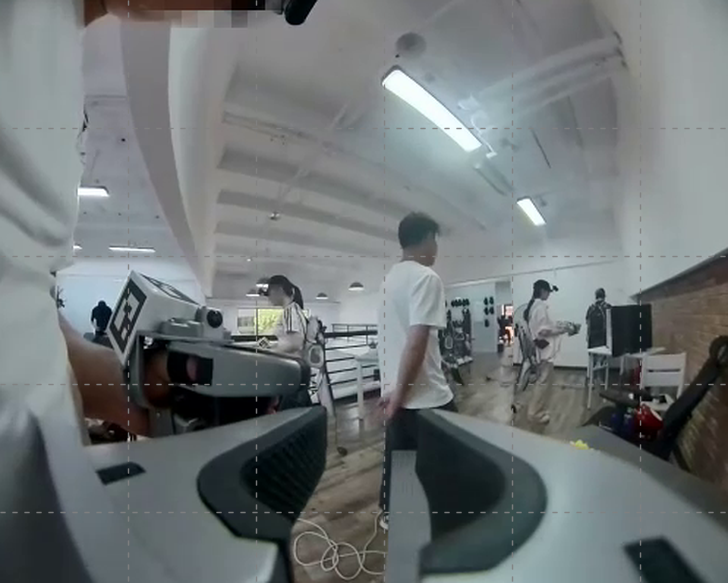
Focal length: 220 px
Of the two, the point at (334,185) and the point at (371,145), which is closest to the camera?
The point at (371,145) sits closer.

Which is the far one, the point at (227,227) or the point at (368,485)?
The point at (227,227) is further.

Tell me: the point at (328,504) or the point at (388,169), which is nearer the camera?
The point at (328,504) is the nearer one.

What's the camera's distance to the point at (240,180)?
The depth is 3.45 m.

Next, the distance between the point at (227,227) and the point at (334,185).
Looks like 3.02 m.

